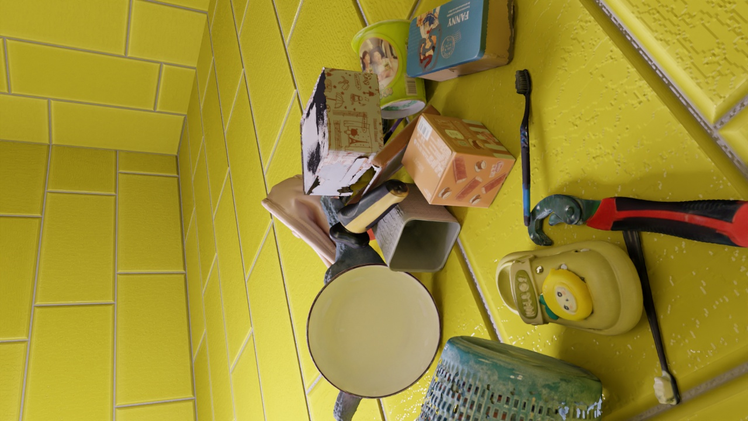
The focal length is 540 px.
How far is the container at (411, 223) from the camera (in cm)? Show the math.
Opposite edges: (441, 205), (391, 269)
Real size across the view ~ 11.8 cm
Size in pixels = sqrt((441 - 391)**2 + (269 - 205)**2) = 81 px
Depth = focal length * real size / size in pixels = 540 * 11.8 / 81 = 78.7 cm
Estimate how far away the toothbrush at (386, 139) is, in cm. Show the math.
Opposite edges: (393, 120), (346, 203)
Real size across the view ~ 15.8 cm
Size in pixels = sqrt((393 - 346)**2 + (203 - 120)**2) = 95 px
Depth = focal length * real size / size in pixels = 540 * 15.8 / 95 = 89.8 cm
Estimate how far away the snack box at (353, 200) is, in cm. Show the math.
Opposite edges: (363, 182), (372, 240)
Real size across the view ~ 10.2 cm
Size in pixels = sqrt((372 - 363)**2 + (240 - 182)**2) = 59 px
Depth = focal length * real size / size in pixels = 540 * 10.2 / 59 = 93.4 cm
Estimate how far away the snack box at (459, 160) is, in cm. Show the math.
Opposite edges: (402, 160), (516, 160)
Real size across the view ~ 14.3 cm
Size in pixels = 516 - 402 = 114 px
Depth = focal length * real size / size in pixels = 540 * 14.3 / 114 = 67.7 cm
